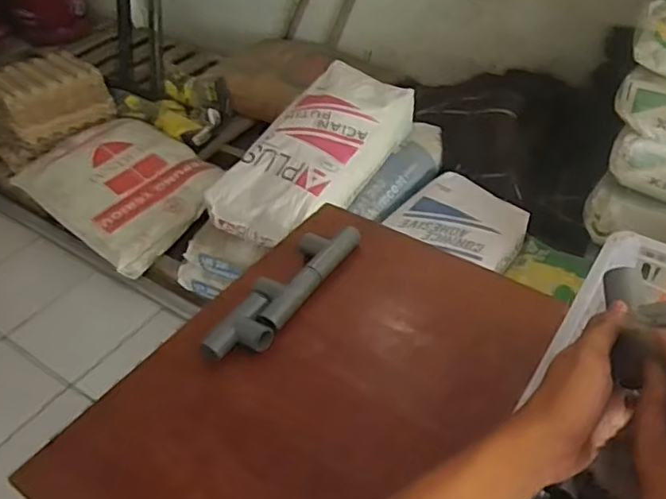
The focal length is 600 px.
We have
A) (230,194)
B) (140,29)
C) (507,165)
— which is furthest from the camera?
(140,29)

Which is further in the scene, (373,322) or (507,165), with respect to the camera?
(507,165)

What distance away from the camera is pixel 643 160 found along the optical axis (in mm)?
1207

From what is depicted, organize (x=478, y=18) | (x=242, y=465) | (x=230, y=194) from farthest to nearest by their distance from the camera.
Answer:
(x=478, y=18) > (x=230, y=194) > (x=242, y=465)

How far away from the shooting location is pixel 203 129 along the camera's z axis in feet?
6.83

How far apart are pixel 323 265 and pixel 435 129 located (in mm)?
945

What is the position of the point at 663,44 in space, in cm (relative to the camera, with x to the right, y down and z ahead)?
(61.9, -38.6, 104.7)

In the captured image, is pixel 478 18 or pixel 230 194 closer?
pixel 230 194

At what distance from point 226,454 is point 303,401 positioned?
0.09m

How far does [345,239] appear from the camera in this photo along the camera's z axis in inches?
30.79

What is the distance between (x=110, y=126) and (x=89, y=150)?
0.375ft

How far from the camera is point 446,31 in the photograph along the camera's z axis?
80.57 inches

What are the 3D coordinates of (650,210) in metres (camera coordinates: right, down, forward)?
(0.707, -0.088, 1.253)

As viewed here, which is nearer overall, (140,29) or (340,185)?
(340,185)

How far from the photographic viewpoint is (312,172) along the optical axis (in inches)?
50.70

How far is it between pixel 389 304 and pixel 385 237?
12.3cm

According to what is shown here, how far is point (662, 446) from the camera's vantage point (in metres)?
0.32

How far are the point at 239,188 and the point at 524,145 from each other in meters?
0.72

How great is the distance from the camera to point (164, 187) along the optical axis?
1.88 meters

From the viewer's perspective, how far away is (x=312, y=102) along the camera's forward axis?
1.43 metres

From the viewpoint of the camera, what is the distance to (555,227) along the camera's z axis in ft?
5.28

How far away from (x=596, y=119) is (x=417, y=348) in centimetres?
113.3

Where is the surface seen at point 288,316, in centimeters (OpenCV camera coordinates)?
(-4.8, 7.8, 71.0)
